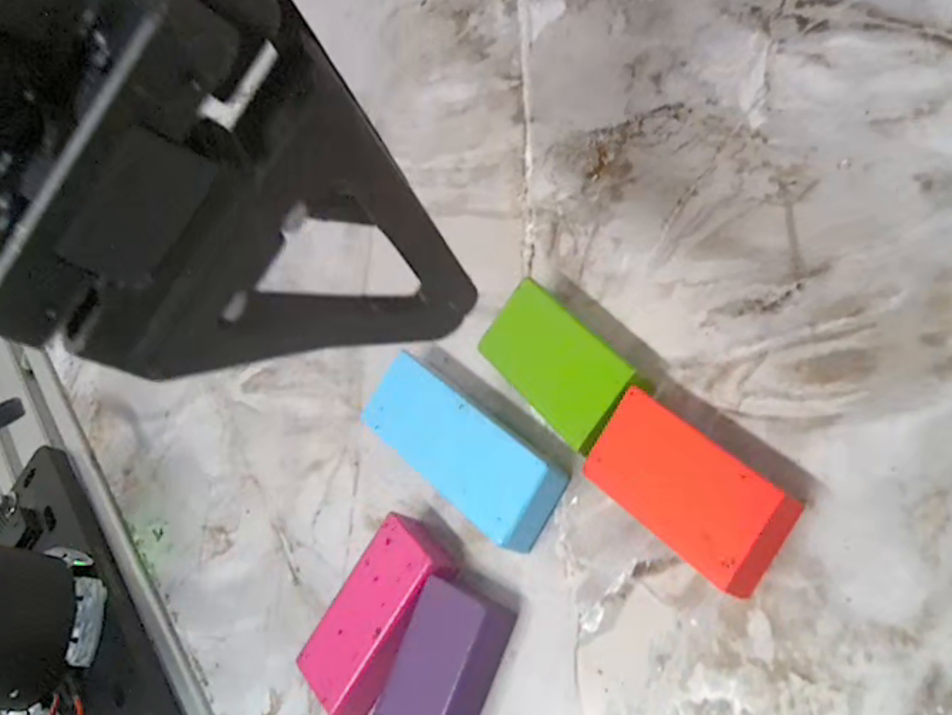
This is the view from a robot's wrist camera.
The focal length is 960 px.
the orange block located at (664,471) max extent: 6.2 centimetres
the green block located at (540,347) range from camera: 31.1 centimetres
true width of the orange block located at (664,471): 2.9 centimetres
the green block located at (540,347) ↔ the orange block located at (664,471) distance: 6.4 centimetres
